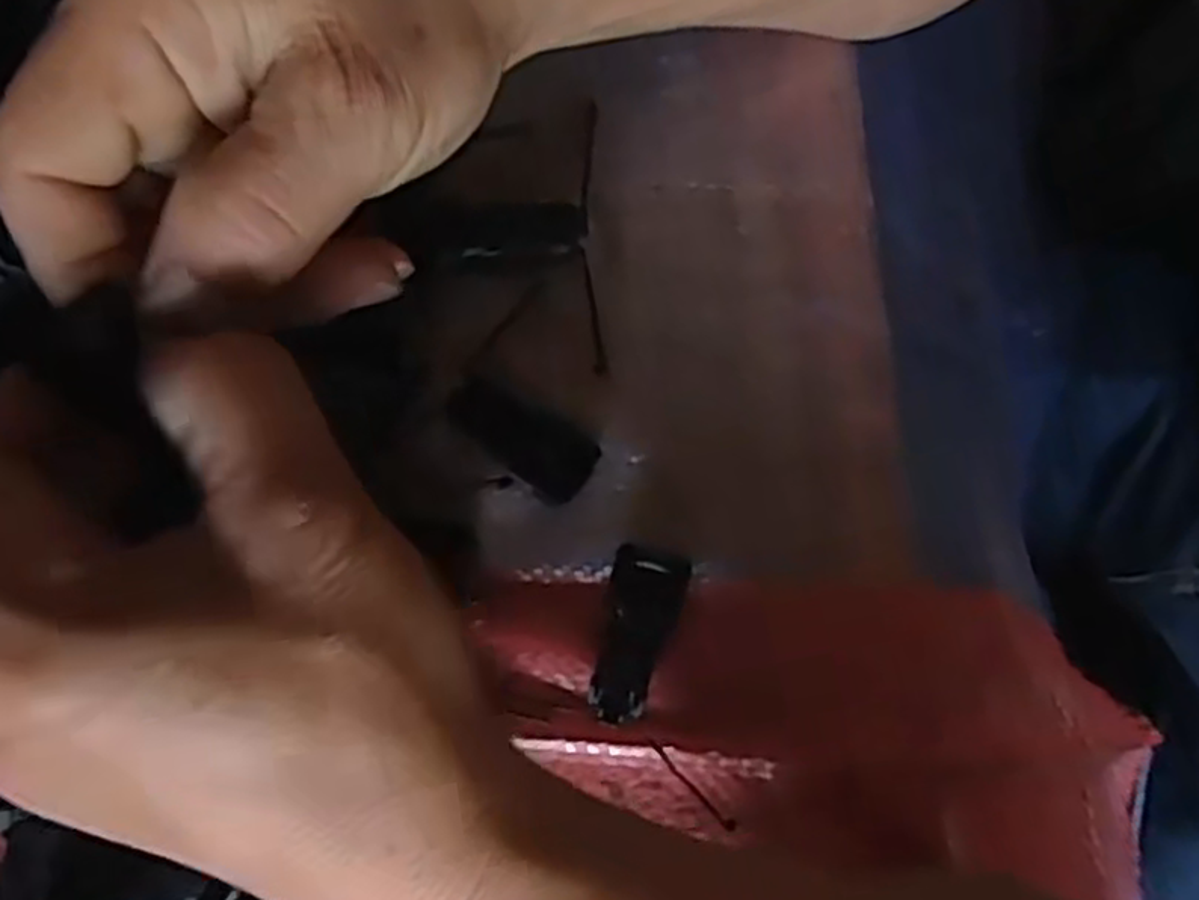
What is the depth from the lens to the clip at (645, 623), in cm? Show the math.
Opposite edges: (657, 549), (613, 723)
Actual span across the line of sight ≈ 5.0 cm
Apparent span = √((657 − 613)² + (723 − 549)²) = 179 px
Focal length ≈ 1030 px
Distance from the camera = focal length × actual span / apparent span = 1030 × 5.0 / 179 = 28.8 cm
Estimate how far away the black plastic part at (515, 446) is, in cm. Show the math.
Opposite edges: (461, 383), (586, 483)
Actual span across the line of sight ≈ 4.6 cm
Apparent span = √((586 − 461)² + (483 − 383)²) = 160 px
Distance from the camera = focal length × actual span / apparent span = 1030 × 4.6 / 160 = 29.6 cm
